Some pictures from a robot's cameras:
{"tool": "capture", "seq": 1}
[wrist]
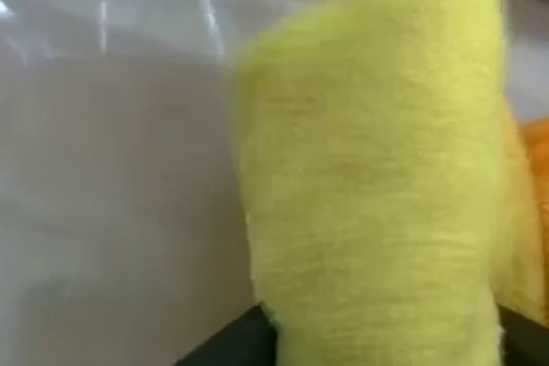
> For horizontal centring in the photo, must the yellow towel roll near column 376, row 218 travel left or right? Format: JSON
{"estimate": "left"}
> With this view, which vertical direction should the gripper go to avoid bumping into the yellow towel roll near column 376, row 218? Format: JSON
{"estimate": "down"}
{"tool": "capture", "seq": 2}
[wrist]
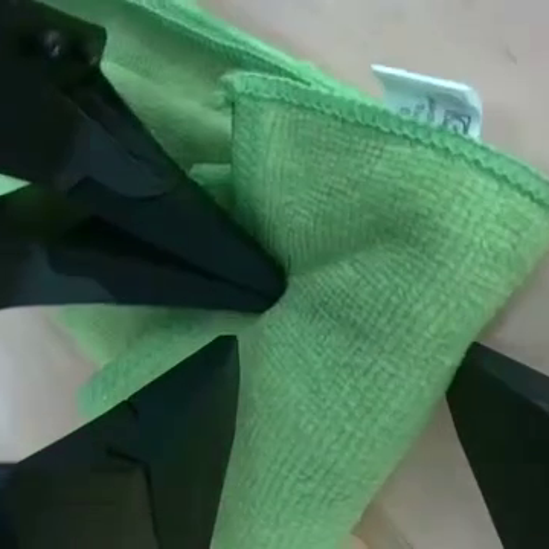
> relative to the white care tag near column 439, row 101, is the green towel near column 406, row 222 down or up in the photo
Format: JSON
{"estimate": "down"}
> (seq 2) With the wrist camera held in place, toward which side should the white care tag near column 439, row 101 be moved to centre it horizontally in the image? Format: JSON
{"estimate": "left"}
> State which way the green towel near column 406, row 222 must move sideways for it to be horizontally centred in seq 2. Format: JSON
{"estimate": "left"}
